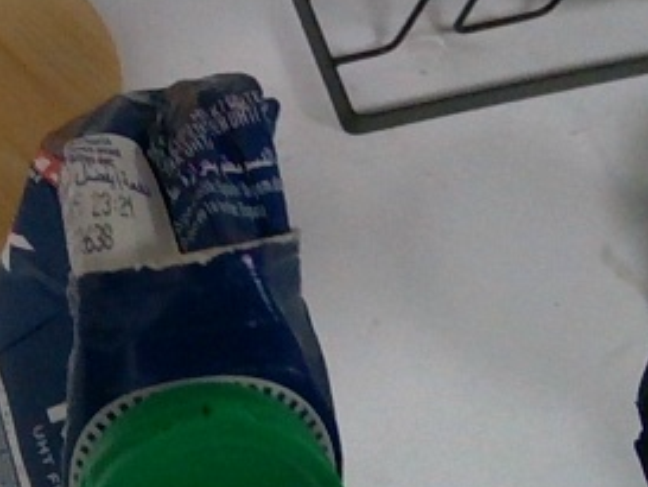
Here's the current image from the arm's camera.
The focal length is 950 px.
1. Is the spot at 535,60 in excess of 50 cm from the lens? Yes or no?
No.
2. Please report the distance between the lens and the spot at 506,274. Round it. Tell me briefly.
The spot at 506,274 is at a depth of 35 cm.
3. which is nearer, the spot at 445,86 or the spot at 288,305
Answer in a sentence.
Of the two, the spot at 445,86 and the spot at 288,305, the one nearest the camera is the spot at 288,305.
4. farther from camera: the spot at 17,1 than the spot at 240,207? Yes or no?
Yes.
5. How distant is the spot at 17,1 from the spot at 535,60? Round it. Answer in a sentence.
The straight-line distance between the spot at 535,60 and the spot at 17,1 is 20 cm.
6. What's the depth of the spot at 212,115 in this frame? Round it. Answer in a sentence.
The spot at 212,115 appears at a camera distance of 12 cm.
